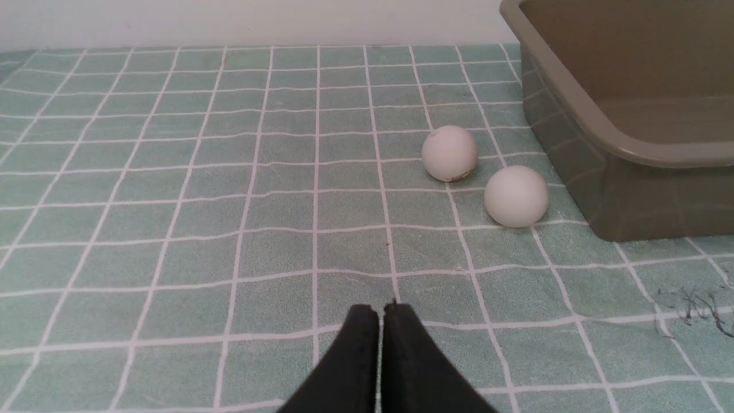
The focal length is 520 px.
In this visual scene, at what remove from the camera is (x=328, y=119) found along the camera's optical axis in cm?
44.2

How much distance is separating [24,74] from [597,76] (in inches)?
20.70

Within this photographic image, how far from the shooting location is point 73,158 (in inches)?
15.62

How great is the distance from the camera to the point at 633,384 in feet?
0.830

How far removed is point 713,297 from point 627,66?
0.759 ft

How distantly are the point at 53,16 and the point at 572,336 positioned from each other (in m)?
0.553

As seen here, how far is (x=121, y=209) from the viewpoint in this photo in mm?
352

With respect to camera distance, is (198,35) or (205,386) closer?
(205,386)

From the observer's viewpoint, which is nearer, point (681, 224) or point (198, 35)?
point (681, 224)

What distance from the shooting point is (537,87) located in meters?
0.377

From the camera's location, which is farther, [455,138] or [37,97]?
[37,97]

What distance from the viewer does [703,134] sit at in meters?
0.418

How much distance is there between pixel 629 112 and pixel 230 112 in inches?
13.42

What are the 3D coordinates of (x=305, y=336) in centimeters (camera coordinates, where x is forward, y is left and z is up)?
(27.4, 3.2, -6.9)

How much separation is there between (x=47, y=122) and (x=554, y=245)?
1.341ft

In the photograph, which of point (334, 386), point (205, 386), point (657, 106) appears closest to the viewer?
point (334, 386)

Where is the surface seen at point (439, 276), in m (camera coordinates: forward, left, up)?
(0.306, -0.043, -0.042)

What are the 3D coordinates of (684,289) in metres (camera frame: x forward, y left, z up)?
(0.298, -0.182, -0.047)

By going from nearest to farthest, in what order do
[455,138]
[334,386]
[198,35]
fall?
[334,386]
[455,138]
[198,35]

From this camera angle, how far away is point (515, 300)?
0.292 metres

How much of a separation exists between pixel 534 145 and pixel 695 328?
0.594 feet

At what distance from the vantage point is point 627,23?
42.5cm

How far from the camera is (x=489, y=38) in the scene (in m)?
0.555
